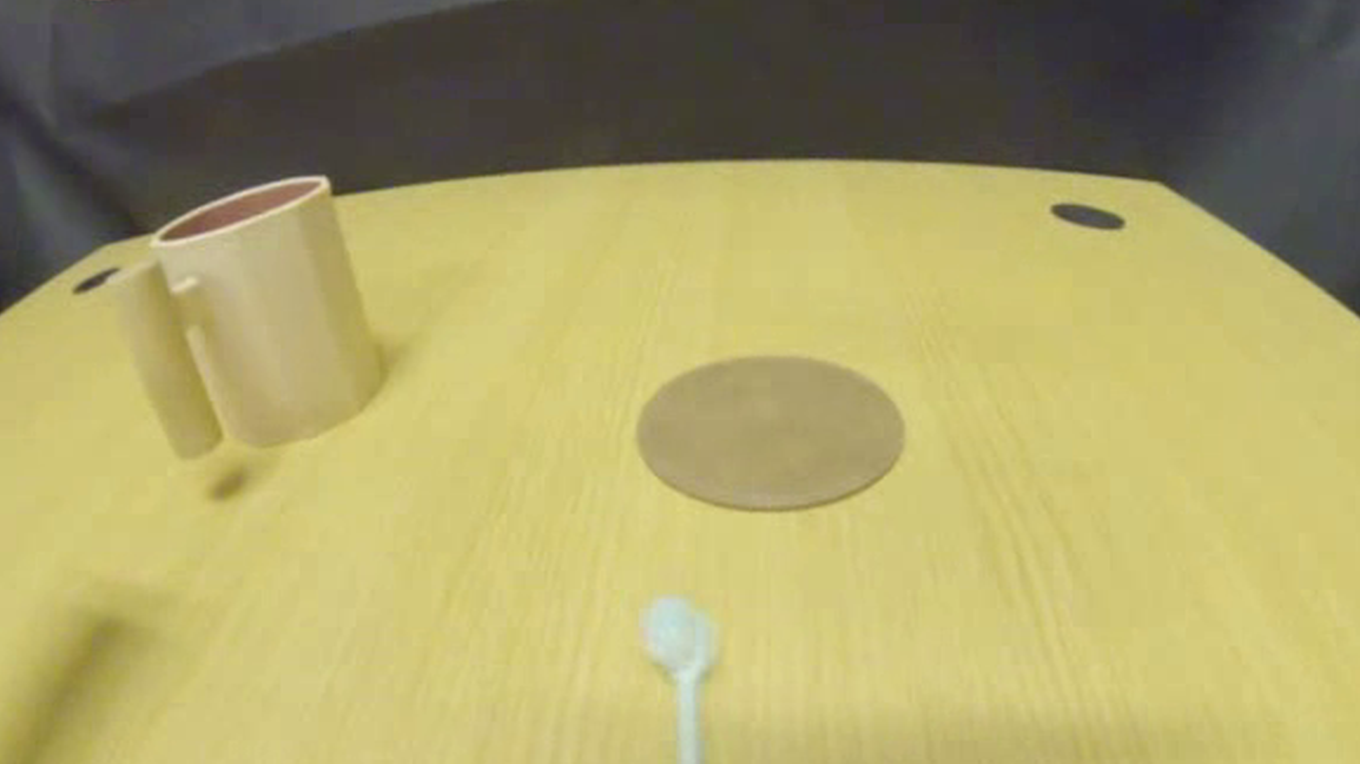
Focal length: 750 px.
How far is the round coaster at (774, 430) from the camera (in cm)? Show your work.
Physical span ≈ 9.6 cm
Opposite edges: (637, 433), (903, 433)
Apparent span = 903 − 637 = 266 px
Depth = focal length × physical span ÷ apparent span = 750 × 9.6 ÷ 266 = 27.1 cm
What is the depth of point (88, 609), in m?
0.205
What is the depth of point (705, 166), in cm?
58.9
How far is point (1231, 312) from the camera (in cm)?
34.9
